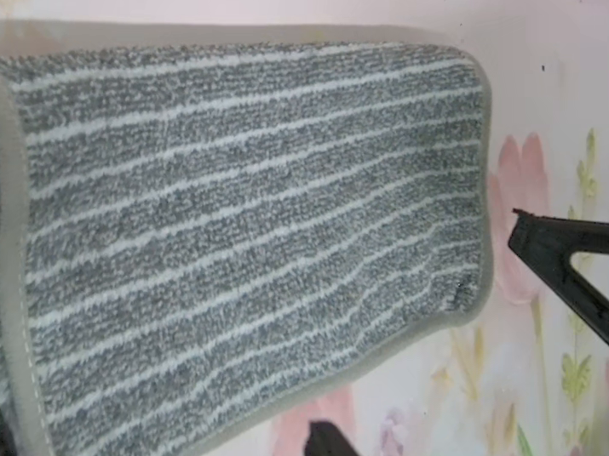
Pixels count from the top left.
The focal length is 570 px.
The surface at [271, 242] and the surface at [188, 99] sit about 6.0 centimetres from each other.
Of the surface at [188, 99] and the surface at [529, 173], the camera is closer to the surface at [188, 99].
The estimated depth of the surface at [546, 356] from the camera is 43.4 centimetres.
